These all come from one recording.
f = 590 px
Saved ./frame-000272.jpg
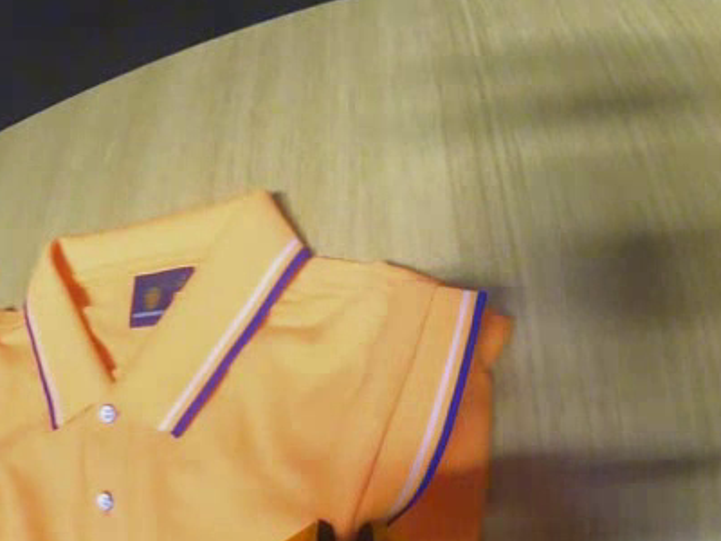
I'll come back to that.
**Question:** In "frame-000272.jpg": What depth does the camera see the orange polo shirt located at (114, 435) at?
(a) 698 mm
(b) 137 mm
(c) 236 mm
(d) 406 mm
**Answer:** (c)

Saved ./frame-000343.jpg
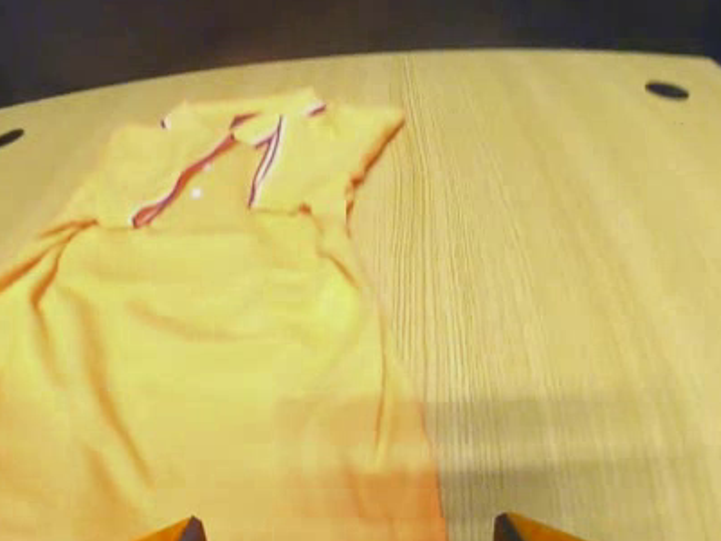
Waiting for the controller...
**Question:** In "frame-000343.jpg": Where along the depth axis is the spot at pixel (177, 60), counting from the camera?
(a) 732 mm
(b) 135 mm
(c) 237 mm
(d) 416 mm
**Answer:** (a)

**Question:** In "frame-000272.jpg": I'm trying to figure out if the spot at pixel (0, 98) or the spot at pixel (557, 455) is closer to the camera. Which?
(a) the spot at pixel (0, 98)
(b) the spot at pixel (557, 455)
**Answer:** (b)

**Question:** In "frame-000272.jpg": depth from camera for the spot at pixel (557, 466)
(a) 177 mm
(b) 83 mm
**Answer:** (a)

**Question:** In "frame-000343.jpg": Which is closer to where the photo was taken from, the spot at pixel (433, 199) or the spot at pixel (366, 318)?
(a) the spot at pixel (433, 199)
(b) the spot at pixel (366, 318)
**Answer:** (b)

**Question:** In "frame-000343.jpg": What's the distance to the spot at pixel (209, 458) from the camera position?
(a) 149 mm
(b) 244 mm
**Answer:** (b)

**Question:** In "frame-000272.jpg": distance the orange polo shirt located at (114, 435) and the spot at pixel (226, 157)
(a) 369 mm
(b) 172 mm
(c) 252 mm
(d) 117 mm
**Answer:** (b)

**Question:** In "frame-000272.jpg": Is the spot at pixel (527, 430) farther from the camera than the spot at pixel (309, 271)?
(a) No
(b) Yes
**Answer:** (a)

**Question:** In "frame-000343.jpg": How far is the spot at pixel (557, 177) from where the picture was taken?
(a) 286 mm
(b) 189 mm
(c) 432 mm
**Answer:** (c)

